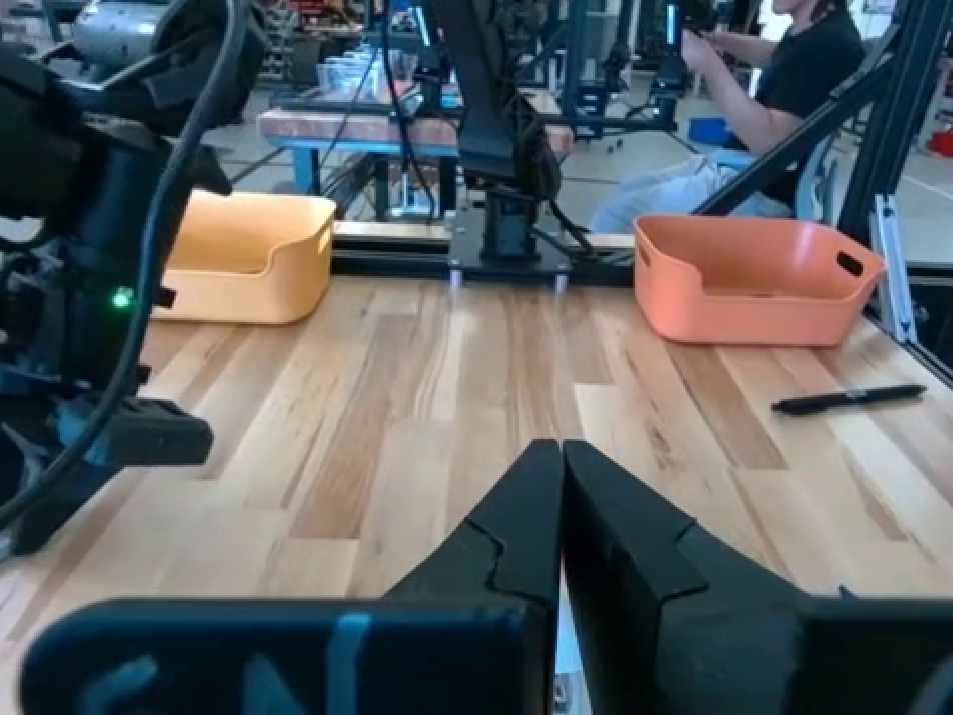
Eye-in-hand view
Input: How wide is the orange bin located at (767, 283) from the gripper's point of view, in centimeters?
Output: Approximately 20.1 cm.
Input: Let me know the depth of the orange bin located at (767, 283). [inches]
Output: Approximately 25.9 in.
